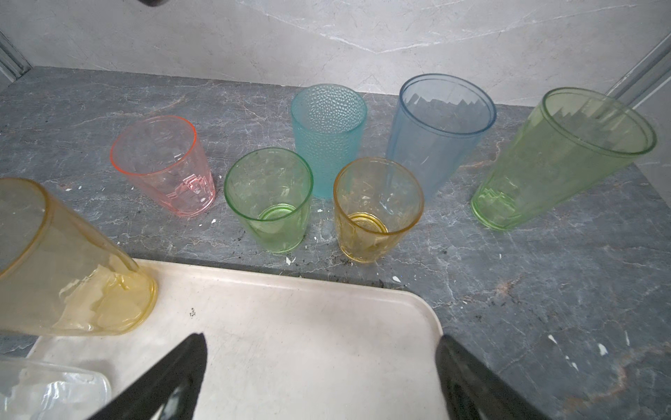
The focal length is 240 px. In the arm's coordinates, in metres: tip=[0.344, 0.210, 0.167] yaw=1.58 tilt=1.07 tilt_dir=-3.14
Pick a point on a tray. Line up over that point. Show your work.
Tray: pixel (318, 349)
Going straight down, the gripper lands at: (321, 367)
Offset right in the image ≈ -0.004 m
Offset up in the image ≈ 0.014 m
Image right, in the arm's axes = (cos(yaw), sin(yaw)) = (cos(1.58), sin(1.58)) = (-0.009, 1.000)
Image up, in the arm's axes = (-sin(yaw), cos(yaw)) = (-1.000, -0.009)
Move = offset right × image right + offset up × image up = -0.004 × (-0.009, 1.000) + 0.014 × (-1.000, -0.009) = (-0.014, -0.004) m
Target = tip + move = (0.344, 0.210) + (-0.014, -0.004) = (0.330, 0.206) m
Distance to move = √((-0.014)² + (-0.004)²) = 0.015 m
Lined up to begin with (within 0.02 m)? 0.015 < 0.02, so yes
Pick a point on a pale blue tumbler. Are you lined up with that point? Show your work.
Pale blue tumbler: pixel (325, 147)
Going straight down, the gripper lands at: (321, 367)
Offset right in the image ≈ 0.000 m
Offset up in the image ≈ 0.169 m
Image right, in the arm's axes = (cos(yaw), sin(yaw)) = (cos(1.58), sin(1.58)) = (-0.009, 1.000)
Image up, in the arm's axes = (-sin(yaw), cos(yaw)) = (-1.000, -0.009)
Move = offset right × image right + offset up × image up = 0.000 × (-0.009, 1.000) + 0.169 × (-1.000, -0.009) = (-0.169, -0.002) m
Target = tip + move = (0.344, 0.210) + (-0.169, -0.002) = (0.175, 0.208) m
Distance to move = √((-0.169)² + (-0.002)²) = 0.169 m
Lined up (within 0.02 m)? 0.169 ≥ 0.02, so no
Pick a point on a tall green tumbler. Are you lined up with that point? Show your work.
Tall green tumbler: pixel (583, 120)
Going straight down, the gripper lands at: (321, 367)
Offset right in the image ≈ 0.253 m
Offset up in the image ≈ 0.189 m
Image right, in the arm's axes = (cos(yaw), sin(yaw)) = (cos(1.58), sin(1.58)) = (-0.009, 1.000)
Image up, in the arm's axes = (-sin(yaw), cos(yaw)) = (-1.000, -0.009)
Move = offset right × image right + offset up × image up = 0.253 × (-0.009, 1.000) + 0.189 × (-1.000, -0.009) = (-0.191, 0.251) m
Target = tip + move = (0.344, 0.210) + (-0.191, 0.251) = (0.153, 0.461) m
Distance to move = √((-0.191)² + 0.251²) = 0.315 m
Lined up (within 0.02 m)? 0.315 ≥ 0.02, so no
